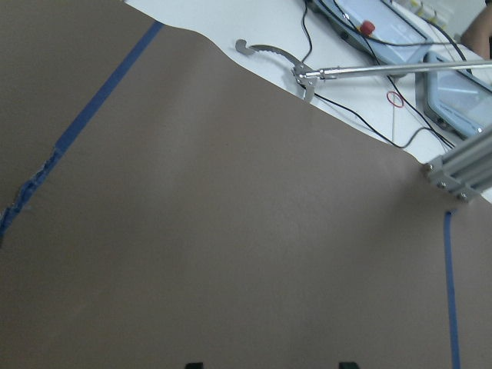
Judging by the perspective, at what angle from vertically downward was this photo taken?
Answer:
38 deg.
